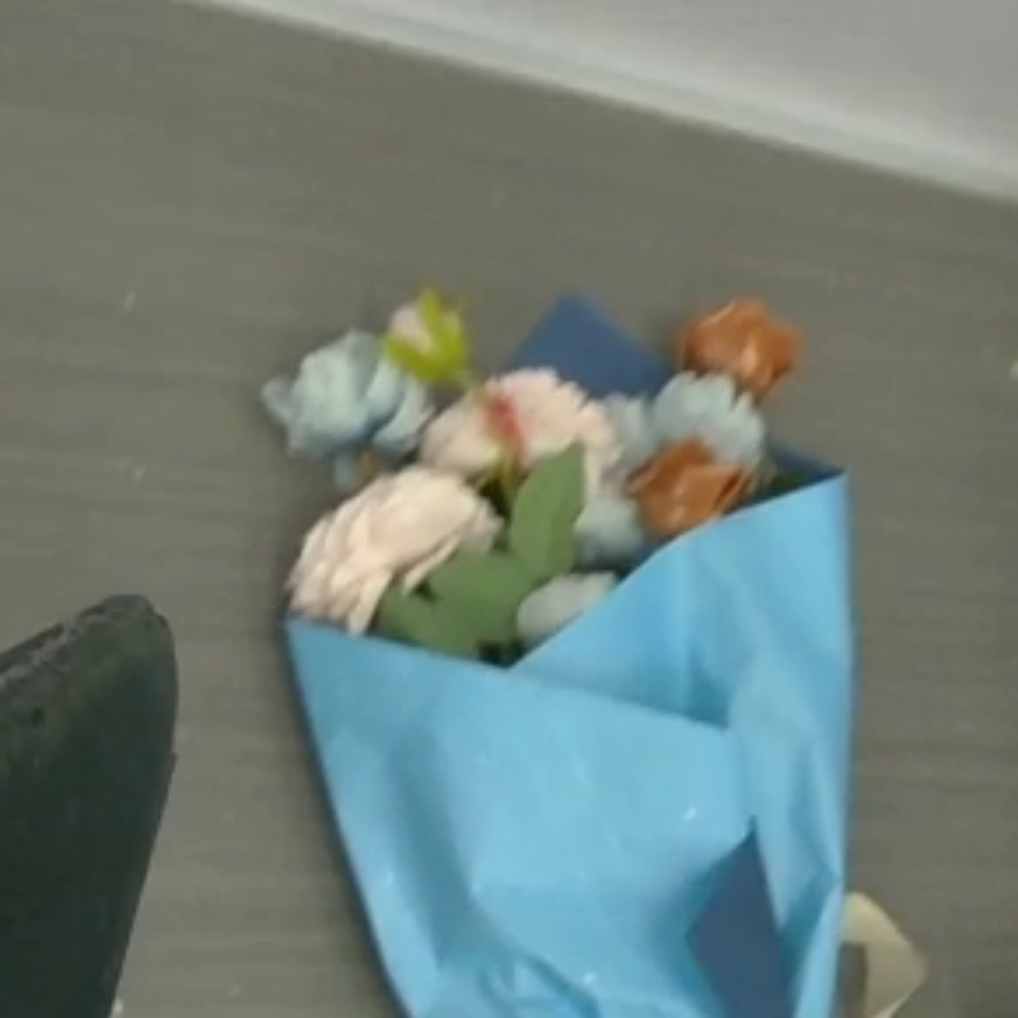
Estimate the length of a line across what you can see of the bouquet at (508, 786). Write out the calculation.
Real size ~ 18.2 cm
Opposite edges: (326, 790), (844, 781)
Size in pixels = sqrt((844 - 326)**2 + (790 - 781)**2) = 518 px
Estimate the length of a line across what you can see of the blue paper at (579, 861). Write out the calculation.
Real size ~ 17.4 cm
Opposite edges: (373, 926), (847, 778)
Size in pixels = sqrt((847 - 373)**2 + (926 - 778)**2) = 497 px
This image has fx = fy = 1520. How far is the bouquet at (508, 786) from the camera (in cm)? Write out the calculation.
Distance = focal length * real size / size in pixels = 1520 * 18.2 / 518 = 53.4 cm
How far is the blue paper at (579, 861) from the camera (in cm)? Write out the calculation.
Distance = focal length * real size / size in pixels = 1520 * 17.4 / 497 = 53.2 cm
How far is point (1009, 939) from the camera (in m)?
0.634
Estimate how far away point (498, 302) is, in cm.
65.7
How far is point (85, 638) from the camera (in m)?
0.129
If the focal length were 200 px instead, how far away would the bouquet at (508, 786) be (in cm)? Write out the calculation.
Distance = focal length * real size / size in pixels = 200 * 18.2 / 518 = 7.0 cm
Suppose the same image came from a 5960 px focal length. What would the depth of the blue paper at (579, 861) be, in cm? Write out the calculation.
Distance = focal length * real size / size in pixels = 5960 * 17.4 / 497 = 208.7 cm
